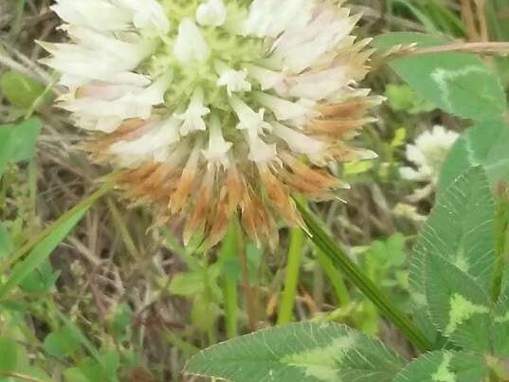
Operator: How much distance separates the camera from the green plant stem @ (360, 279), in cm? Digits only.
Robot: 20.1
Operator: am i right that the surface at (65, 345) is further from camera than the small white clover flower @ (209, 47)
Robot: Yes.
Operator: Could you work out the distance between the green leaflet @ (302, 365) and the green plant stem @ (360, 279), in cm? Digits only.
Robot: 1.3
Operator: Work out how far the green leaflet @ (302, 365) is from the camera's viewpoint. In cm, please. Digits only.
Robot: 19.9
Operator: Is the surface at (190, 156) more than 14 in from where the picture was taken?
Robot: No.
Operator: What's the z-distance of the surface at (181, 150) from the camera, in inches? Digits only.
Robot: 7.6
